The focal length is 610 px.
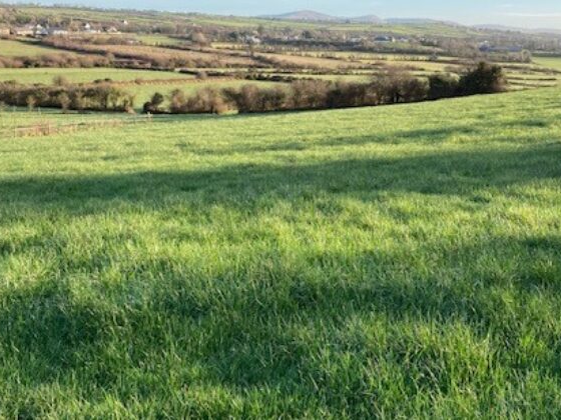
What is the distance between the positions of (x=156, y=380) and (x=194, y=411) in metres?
0.38

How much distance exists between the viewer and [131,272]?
5.36 m

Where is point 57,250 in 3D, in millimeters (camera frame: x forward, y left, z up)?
(6330, 2324, -423)

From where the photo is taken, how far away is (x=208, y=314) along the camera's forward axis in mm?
4327

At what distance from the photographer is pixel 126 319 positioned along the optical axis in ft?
13.7

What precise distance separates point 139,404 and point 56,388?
0.52m

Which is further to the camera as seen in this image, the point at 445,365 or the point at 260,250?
the point at 260,250

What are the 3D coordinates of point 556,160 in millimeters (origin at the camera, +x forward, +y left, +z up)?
(14624, -6537, 1175)

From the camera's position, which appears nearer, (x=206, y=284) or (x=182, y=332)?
(x=182, y=332)

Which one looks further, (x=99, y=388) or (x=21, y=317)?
(x=21, y=317)

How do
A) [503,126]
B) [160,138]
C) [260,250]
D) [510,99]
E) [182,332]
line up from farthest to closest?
[510,99] > [160,138] > [503,126] > [260,250] > [182,332]

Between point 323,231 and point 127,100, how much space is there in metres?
75.5

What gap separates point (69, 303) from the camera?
14.8ft

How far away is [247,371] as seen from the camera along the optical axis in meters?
3.53

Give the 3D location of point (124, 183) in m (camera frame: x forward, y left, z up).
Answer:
(13.69, 3.51, 0.60)

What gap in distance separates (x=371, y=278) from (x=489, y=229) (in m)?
2.62

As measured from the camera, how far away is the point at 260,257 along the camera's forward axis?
5673mm

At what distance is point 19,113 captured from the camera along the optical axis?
72.2m

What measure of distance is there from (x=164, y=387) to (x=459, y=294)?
2.33m

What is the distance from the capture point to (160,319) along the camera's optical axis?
420cm

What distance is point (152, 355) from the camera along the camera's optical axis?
3.70 m

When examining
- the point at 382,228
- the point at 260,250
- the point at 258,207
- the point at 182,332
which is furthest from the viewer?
the point at 258,207

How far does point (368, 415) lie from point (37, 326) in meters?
2.42
